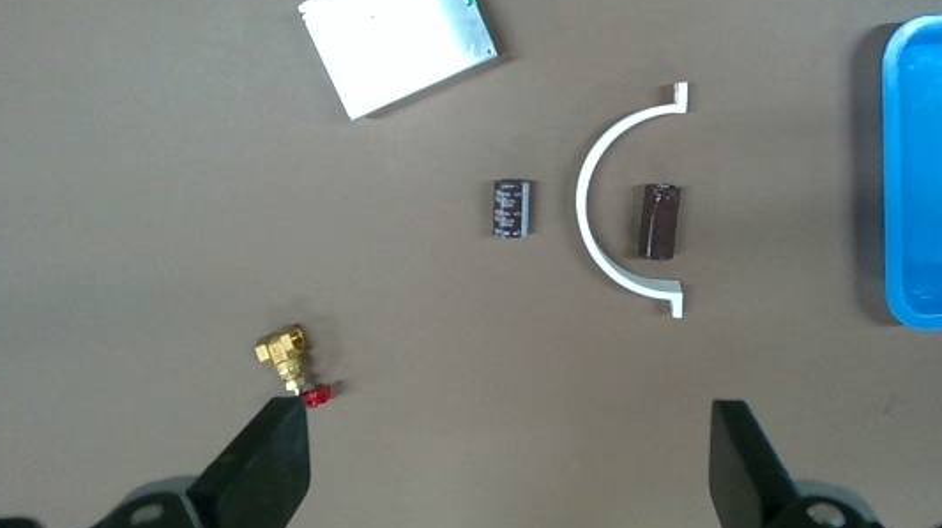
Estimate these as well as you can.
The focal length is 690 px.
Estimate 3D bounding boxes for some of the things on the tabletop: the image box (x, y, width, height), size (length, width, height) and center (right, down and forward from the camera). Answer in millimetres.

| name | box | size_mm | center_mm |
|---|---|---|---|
| black cylindrical capacitor | [638, 184, 42, 77] | [61, 29, 25] | [159, -37, 571] |
| white curved plastic handle | [576, 81, 113, 237] | [194, 89, 26] | [135, -54, 569] |

